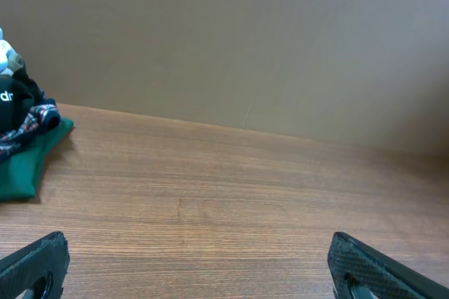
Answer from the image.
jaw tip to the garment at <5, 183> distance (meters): 0.306
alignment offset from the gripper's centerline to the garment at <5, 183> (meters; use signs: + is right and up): (-0.223, -0.096)
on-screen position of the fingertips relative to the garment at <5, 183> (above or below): below
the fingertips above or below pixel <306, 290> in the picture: above
